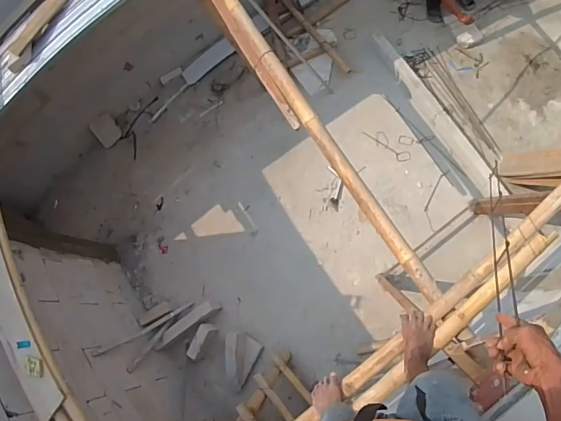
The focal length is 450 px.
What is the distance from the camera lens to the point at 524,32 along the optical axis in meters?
3.115

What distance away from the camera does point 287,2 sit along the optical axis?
11.421 feet

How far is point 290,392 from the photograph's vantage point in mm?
3015

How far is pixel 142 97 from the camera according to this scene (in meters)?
3.743

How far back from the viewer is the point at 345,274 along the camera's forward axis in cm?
303.8

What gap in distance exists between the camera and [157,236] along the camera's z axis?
3499 millimetres

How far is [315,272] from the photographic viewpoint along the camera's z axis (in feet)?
10.046

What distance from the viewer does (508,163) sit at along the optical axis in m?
2.960

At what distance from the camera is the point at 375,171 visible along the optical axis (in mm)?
3336
